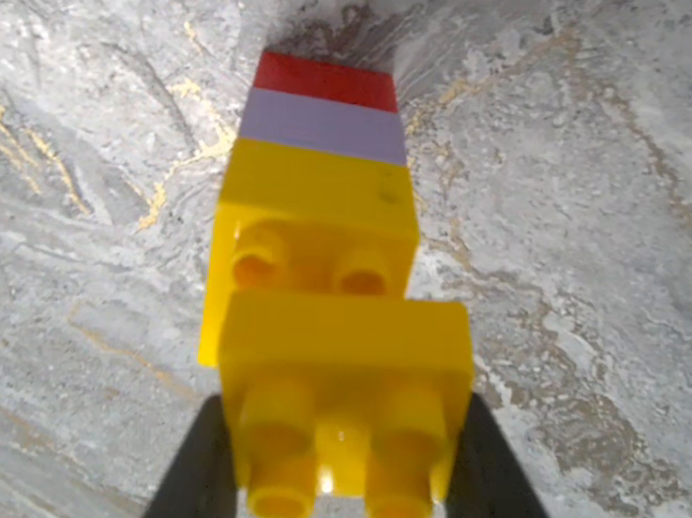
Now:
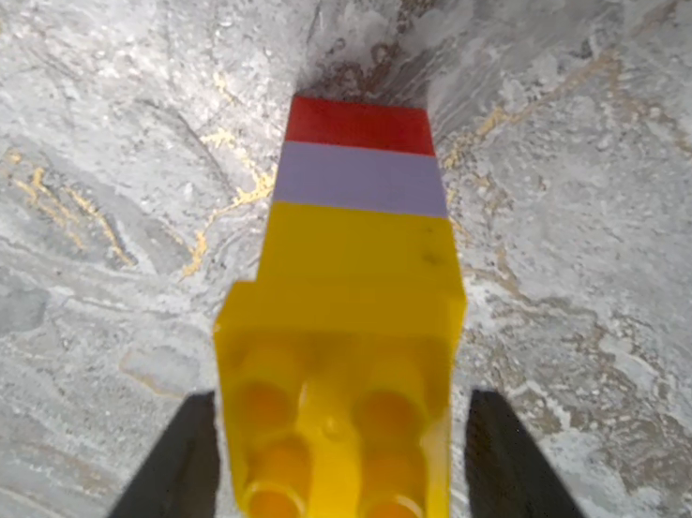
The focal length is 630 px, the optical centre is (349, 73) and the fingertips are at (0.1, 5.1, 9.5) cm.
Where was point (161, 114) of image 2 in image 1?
[129, 60]
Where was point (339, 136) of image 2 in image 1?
[309, 90]
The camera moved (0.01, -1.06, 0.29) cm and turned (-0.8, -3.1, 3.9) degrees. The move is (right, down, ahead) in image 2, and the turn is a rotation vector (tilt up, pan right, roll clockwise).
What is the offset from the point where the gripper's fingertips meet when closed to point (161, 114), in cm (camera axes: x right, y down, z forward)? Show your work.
In image 1: (129, 60)
Lens distortion: small, but non-square pixels can throw off triangulation
Estimated depth ~ 14.7 cm
Right of the camera = (x - centre x) * depth / focal length = (161 - 349) * 14.7 / 630 = -4.4 cm
Down from the camera = (y - centre y) * depth / focal length = (114 - 73) * 14.7 / 630 = 1.0 cm
Offset = (right, down, depth) - fingertips = (-4.4, 1.0, 14.7) - (0.1, 5.1, 9.5) = (-4.5, -4.1, 5.2) cm
Between the fingers? no
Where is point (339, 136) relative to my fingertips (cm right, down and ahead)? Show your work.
In image 1: (309, 90)
Lens distortion: small
Corrected for the turn = (309, 90) rotated by (0.8, 3.1, -3.9) degrees = (344, 83)
Parallax in y = 83 - 136 = -53 px
Pixels from centre = 83 - 73 = 10 px
Depth = (focal length * move down - pixels from centre * move ahead) / parallax = (630 * (-1.06) - 10 * 0.29) / (-53) = (-667.8 - 2.9) / (-53) = -670.7 / (-53) = 12.7 cm
Right of the camera = (x - centre x) * depth / focal length = (339 - 349) * 12.7 / 630 = -0.2 cm
Down from the camera = (y - centre y) * depth / focal length = (136 - 73) * 12.7 / 630 = 1.3 cm
Offset = (right, down, depth) - fingertips = (-0.2, 1.3, 12.7) - (0.1, 5.1, 9.5) = (-0.3, -3.8, 3.2) cm
Between the fingers? no
